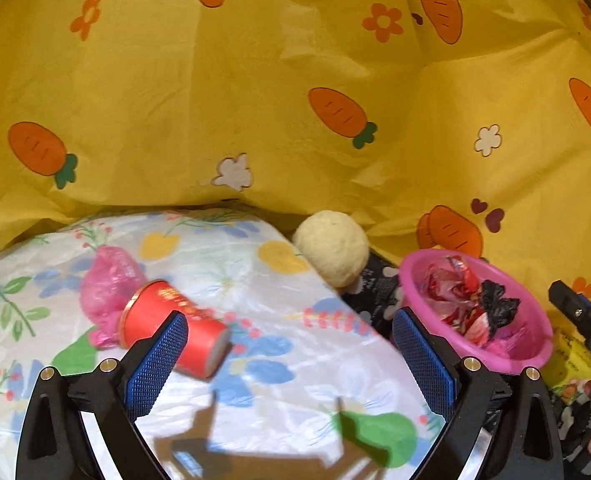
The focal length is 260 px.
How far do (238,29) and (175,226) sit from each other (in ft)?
1.026

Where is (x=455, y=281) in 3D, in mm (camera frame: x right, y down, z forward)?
(208, 53, 280)

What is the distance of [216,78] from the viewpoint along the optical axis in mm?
260

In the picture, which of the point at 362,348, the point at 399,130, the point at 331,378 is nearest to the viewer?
the point at 331,378

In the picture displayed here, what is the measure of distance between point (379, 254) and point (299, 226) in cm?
22.4

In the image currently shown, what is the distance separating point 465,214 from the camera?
0.412m

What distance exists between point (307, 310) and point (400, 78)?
0.486m

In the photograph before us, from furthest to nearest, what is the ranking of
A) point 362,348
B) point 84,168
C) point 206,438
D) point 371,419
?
point 84,168
point 362,348
point 371,419
point 206,438

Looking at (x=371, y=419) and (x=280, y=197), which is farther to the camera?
(x=280, y=197)

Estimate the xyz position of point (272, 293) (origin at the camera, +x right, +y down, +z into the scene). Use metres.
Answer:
(-0.028, 0.065, 0.301)

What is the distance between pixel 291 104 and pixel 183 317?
16.37 inches

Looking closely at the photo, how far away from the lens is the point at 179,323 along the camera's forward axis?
99mm

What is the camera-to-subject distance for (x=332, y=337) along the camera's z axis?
0.260 meters

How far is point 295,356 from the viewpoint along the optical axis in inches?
9.16

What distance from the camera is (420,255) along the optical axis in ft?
1.044

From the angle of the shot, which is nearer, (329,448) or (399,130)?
(329,448)

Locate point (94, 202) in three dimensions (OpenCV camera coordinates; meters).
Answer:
(-0.330, -0.062, 0.318)

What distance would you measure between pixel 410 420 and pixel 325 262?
0.280 m

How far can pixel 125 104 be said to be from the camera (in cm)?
23.8

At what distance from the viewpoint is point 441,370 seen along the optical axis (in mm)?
65

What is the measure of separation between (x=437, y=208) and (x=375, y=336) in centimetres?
31.8

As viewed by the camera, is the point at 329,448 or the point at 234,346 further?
the point at 234,346

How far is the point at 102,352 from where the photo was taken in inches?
6.95
